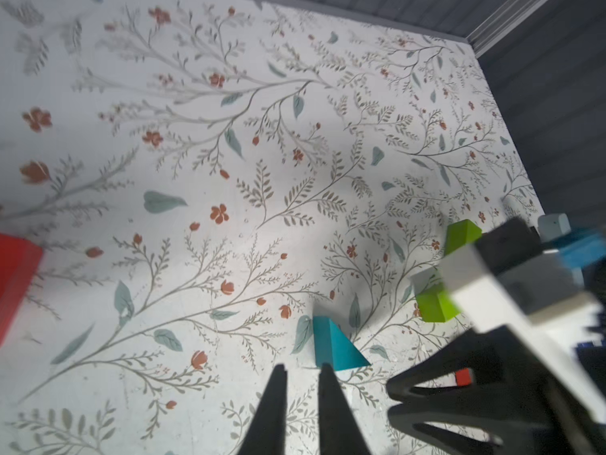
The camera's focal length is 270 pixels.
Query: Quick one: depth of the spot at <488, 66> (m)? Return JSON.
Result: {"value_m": 0.621}
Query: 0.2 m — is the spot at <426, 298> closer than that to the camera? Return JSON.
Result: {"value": false}
